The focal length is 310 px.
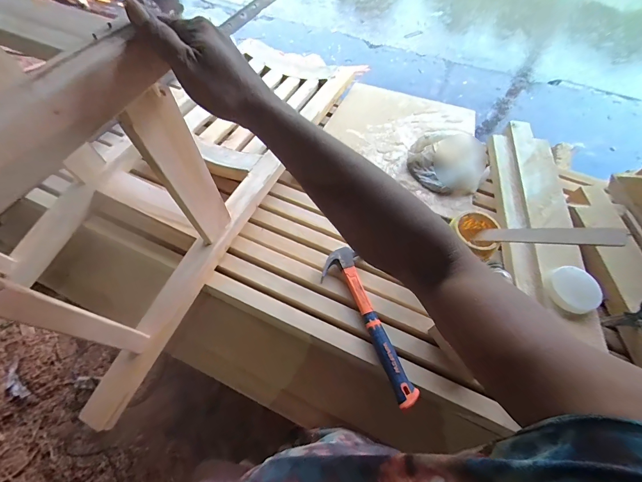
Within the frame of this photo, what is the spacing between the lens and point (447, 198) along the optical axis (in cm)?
74.6

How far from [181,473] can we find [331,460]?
1.226 meters

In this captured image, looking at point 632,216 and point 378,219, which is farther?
point 632,216

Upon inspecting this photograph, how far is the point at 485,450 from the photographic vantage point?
264 mm

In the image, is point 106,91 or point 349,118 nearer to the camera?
point 106,91

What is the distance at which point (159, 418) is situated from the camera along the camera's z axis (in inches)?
50.98

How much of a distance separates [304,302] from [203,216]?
0.258 m

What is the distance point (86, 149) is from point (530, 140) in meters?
1.056

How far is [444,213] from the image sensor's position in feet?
2.402

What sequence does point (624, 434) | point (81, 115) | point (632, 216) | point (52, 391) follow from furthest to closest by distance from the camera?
point (52, 391)
point (632, 216)
point (81, 115)
point (624, 434)

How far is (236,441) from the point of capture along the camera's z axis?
1363 millimetres

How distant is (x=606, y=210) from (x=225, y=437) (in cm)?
153.7

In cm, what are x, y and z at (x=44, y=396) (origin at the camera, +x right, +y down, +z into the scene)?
(-116.6, 65.6, 132.6)

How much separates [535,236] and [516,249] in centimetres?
14.0

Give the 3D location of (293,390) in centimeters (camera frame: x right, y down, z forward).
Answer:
(-5.7, 31.5, 66.4)

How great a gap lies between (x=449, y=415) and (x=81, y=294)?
873mm

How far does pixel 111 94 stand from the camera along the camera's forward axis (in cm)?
30.0

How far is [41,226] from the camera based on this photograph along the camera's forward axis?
0.671 metres

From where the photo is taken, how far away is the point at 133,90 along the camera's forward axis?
1.043ft

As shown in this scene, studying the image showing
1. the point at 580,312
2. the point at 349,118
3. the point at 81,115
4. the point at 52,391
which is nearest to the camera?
the point at 81,115

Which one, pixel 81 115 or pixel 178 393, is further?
pixel 178 393

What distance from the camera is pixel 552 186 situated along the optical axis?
0.737m

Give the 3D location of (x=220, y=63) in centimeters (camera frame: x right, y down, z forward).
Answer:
(-8.9, -15.7, 27.8)
